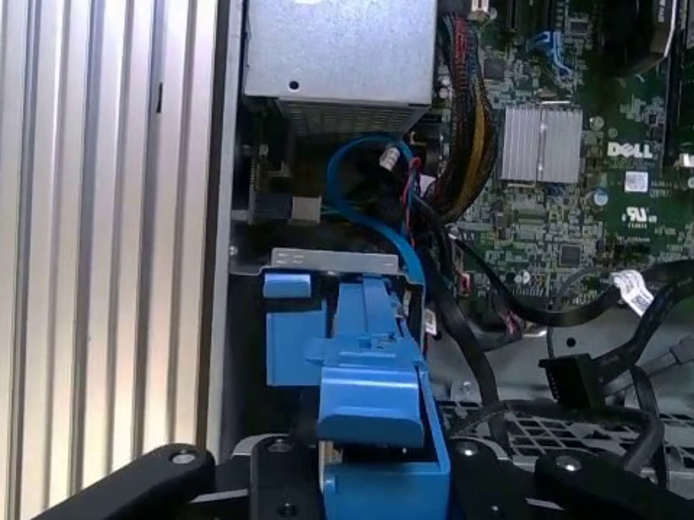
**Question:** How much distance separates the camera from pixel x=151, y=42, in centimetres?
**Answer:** 34

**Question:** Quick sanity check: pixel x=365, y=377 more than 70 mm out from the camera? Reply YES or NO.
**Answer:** YES

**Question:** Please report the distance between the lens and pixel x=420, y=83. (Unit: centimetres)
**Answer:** 19

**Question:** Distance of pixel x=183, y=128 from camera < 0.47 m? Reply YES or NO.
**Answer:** YES

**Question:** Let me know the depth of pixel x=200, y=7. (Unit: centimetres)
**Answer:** 34

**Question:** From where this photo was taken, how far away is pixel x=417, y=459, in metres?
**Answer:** 0.11

